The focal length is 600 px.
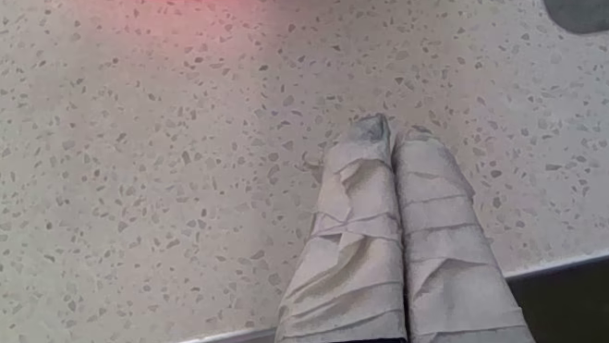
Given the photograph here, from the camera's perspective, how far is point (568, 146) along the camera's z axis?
0.882 ft

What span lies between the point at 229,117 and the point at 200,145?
0.061 ft

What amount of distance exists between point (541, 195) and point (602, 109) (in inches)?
2.07

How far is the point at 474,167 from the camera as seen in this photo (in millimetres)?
264

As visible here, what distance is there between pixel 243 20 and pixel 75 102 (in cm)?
8.8

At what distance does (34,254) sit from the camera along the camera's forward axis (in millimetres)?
267

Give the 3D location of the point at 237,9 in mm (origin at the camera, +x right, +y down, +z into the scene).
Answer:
(-33, -79, 295)

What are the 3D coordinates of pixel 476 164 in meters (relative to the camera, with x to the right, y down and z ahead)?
(0.077, -0.003, 0.267)

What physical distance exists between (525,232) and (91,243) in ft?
0.623

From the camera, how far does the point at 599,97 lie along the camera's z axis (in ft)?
0.900

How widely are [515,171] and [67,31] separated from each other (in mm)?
222

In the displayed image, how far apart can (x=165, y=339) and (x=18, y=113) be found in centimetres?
12.7

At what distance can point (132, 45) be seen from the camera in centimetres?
29.2

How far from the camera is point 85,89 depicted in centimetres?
28.7

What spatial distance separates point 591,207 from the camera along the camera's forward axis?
0.856ft

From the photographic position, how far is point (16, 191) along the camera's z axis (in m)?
0.275

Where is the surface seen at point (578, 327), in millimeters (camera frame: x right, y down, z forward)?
(523, 297, 1125)

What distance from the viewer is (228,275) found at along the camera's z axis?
26.1 centimetres
